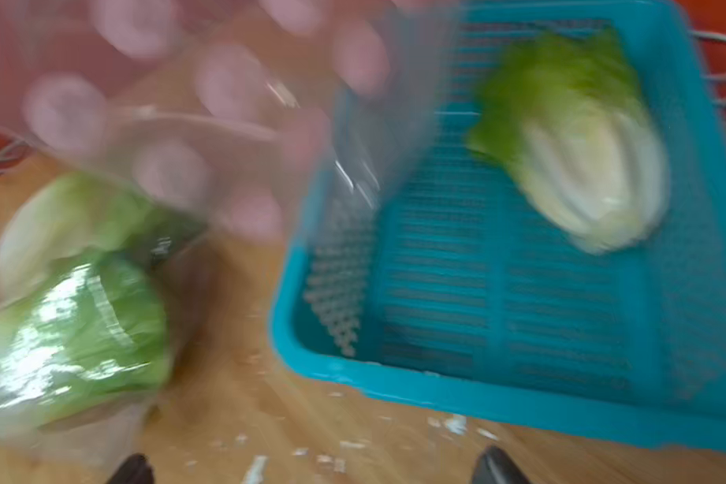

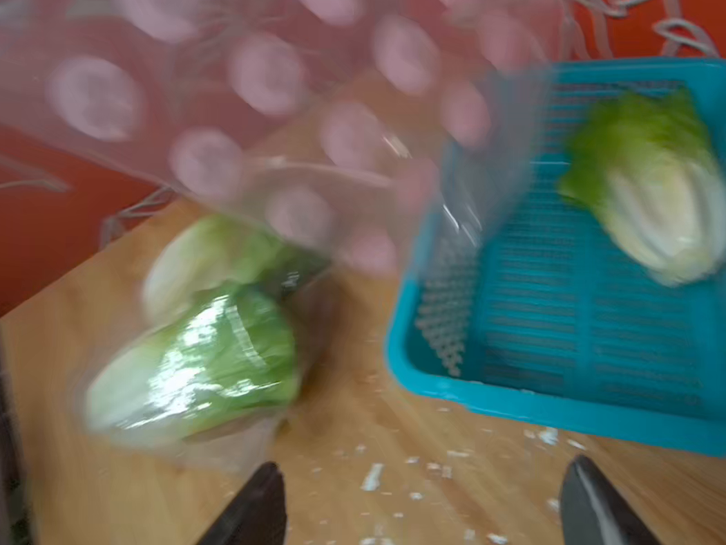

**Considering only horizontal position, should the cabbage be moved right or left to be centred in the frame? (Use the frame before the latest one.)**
left

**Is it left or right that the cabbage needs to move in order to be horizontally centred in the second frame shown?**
left

